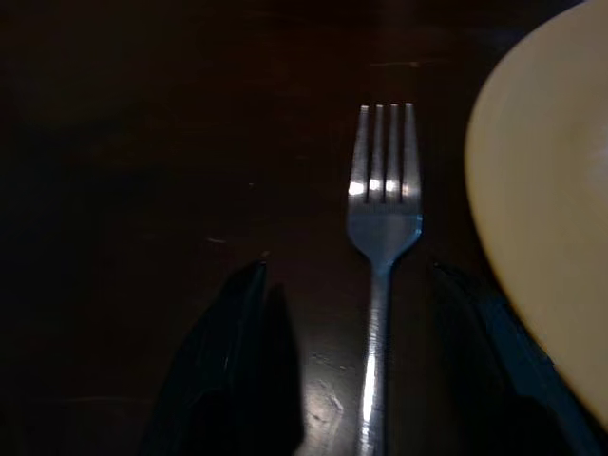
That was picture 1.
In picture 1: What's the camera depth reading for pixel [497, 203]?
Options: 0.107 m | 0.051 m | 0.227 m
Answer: 0.107 m
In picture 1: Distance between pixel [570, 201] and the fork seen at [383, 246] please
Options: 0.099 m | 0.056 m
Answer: 0.056 m
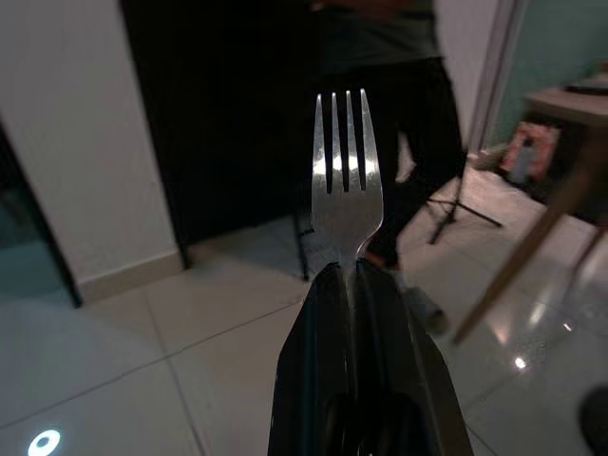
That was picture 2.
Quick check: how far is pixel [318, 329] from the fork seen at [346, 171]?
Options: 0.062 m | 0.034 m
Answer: 0.062 m
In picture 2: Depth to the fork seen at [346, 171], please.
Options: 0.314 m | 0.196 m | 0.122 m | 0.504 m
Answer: 0.122 m
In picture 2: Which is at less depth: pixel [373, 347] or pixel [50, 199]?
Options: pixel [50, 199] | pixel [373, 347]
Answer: pixel [373, 347]
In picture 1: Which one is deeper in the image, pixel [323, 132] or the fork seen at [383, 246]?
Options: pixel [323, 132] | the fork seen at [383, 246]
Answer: pixel [323, 132]
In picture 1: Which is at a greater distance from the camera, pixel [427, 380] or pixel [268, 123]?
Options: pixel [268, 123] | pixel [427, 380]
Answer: pixel [268, 123]
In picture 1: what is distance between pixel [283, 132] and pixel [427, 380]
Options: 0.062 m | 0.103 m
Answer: 0.103 m
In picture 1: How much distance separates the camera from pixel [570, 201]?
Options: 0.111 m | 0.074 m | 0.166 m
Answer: 0.111 m
